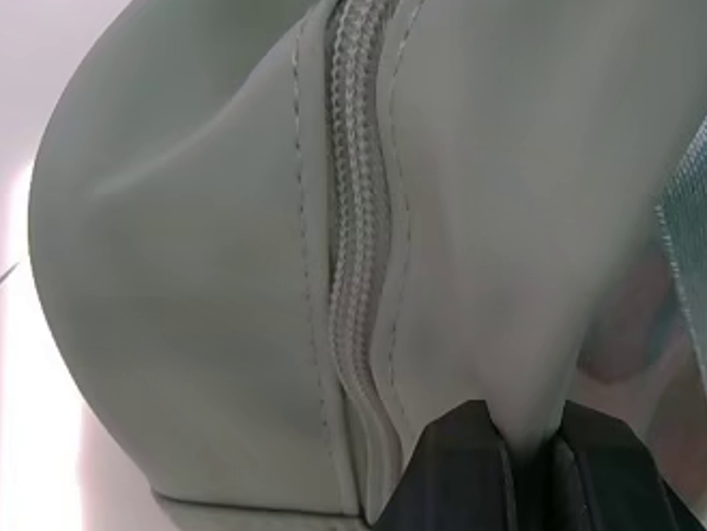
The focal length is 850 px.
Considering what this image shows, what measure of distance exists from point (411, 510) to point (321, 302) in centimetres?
4.1

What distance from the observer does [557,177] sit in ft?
0.274

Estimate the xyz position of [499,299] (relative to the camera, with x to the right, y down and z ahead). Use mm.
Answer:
(15, 4, 87)

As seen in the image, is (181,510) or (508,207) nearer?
(508,207)

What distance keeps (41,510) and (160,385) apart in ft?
0.488

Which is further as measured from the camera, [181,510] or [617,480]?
[181,510]

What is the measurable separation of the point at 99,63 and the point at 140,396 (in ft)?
0.157

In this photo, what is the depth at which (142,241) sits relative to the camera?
0.115m

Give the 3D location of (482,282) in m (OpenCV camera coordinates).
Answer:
(0.014, 0.002, 0.089)

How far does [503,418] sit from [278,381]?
1.56 inches

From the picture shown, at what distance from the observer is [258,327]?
0.376ft

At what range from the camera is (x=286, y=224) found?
106 mm

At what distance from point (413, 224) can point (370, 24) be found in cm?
2.3

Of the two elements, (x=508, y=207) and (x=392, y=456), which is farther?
(x=392, y=456)

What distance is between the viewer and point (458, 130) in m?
0.091

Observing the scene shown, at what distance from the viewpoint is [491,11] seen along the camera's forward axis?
0.094 metres

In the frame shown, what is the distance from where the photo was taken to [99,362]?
127 millimetres

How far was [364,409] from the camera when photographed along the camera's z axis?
115 mm

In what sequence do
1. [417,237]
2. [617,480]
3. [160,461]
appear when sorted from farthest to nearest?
[160,461]
[417,237]
[617,480]

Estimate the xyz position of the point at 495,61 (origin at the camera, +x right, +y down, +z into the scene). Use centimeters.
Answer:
(1.5, -2.2, 9.2)

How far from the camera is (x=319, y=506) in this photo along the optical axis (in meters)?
0.134

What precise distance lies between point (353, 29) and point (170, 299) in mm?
44

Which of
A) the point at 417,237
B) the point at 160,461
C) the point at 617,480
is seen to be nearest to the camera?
the point at 617,480
